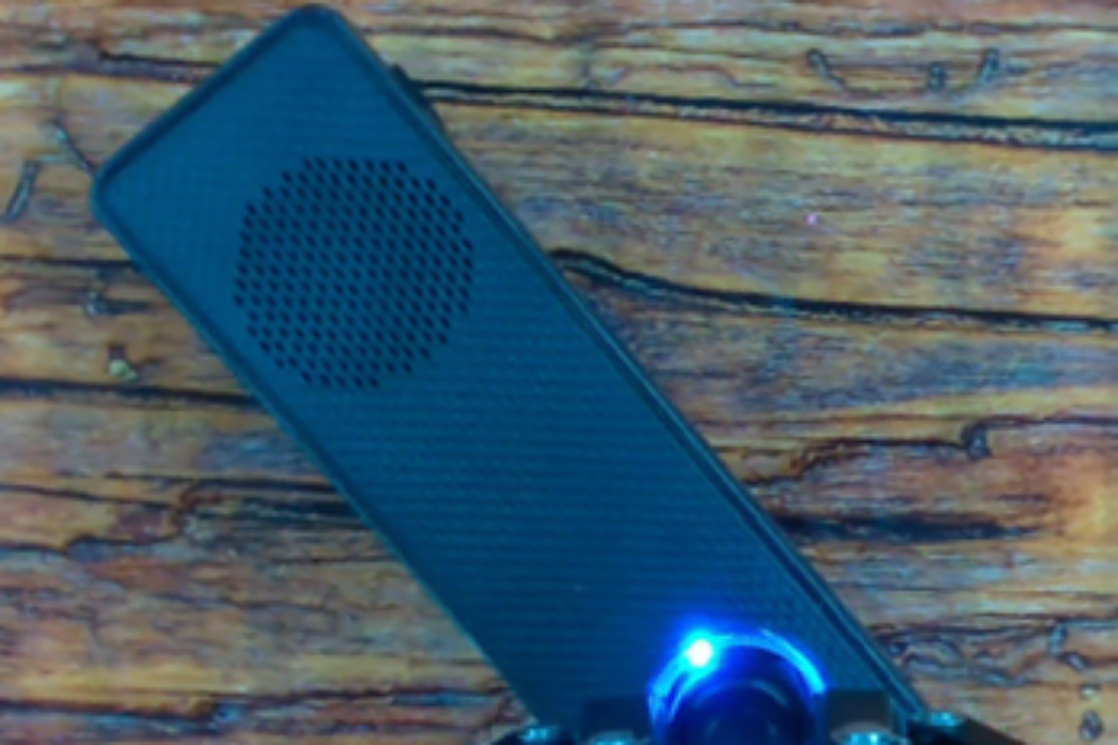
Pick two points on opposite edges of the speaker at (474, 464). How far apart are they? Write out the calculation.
True span: about 5.7 cm
Edge pixels: (387, 537), (619, 344)
Apparent span = sqrt((619 - 387)^2 + (537 - 344)^2) = 302 px
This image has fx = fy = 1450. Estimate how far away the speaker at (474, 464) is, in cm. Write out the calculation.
Distance from the camera = focal length * true span / apparent span = 1450 * 5.7 / 302 = 27.4 cm
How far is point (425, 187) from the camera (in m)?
0.28
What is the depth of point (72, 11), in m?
0.32
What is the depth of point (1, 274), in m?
0.33
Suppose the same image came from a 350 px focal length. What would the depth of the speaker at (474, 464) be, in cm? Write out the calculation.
Distance from the camera = focal length * true span / apparent span = 350 * 5.7 / 302 = 6.6 cm
